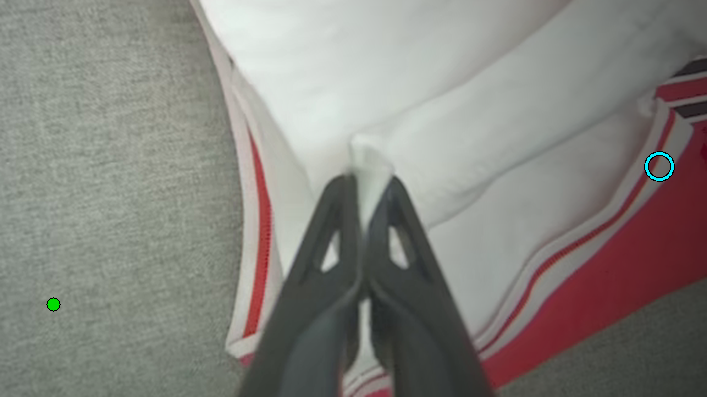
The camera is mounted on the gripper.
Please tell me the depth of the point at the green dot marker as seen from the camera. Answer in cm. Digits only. 15.6
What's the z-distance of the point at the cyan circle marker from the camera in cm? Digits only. 19.7
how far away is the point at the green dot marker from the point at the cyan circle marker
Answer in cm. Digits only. 18.9
